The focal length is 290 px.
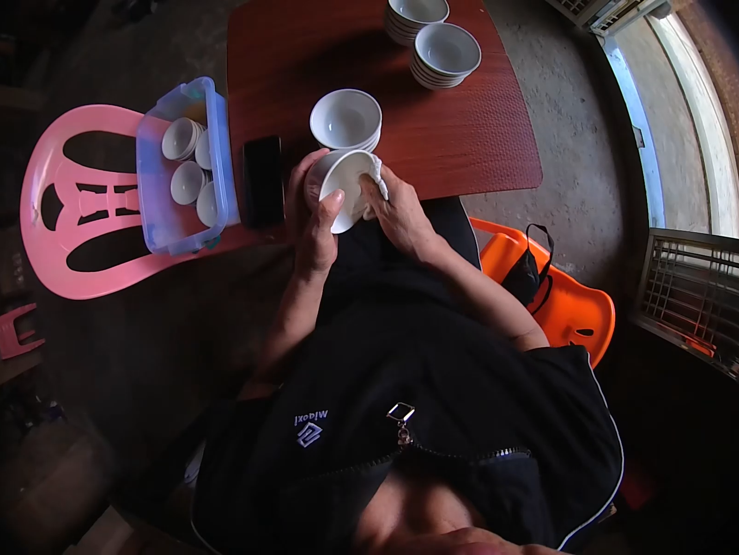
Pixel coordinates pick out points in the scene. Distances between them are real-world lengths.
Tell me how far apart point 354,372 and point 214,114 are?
1.558 feet

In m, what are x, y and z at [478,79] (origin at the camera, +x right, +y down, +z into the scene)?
(0.209, -0.368, 0.409)

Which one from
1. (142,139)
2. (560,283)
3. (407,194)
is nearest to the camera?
(407,194)

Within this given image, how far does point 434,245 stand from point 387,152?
0.703 feet

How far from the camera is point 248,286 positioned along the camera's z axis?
0.896m

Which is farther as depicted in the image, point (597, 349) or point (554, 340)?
point (554, 340)

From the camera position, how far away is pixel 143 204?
436 mm

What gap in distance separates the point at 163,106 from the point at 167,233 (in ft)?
0.943

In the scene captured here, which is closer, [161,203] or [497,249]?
[161,203]

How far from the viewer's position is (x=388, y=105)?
0.432 metres

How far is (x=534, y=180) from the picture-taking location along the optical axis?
0.444 m

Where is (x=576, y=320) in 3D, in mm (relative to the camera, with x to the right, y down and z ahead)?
(569, 119, 621)

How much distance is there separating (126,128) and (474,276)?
74.8cm

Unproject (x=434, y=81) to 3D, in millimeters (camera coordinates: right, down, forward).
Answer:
(105, -304, 360)

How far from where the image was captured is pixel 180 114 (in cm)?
45.6

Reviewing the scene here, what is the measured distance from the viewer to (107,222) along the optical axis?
0.438 m

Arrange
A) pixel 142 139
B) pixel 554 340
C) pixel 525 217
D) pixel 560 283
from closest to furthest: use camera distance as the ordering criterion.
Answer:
pixel 142 139, pixel 554 340, pixel 560 283, pixel 525 217

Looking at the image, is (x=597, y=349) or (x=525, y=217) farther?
(x=525, y=217)

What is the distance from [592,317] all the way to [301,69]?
2.884 ft

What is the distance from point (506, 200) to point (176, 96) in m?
1.082

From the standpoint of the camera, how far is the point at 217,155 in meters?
0.400

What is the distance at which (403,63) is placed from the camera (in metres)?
0.403

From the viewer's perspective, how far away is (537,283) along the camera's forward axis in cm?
68.1
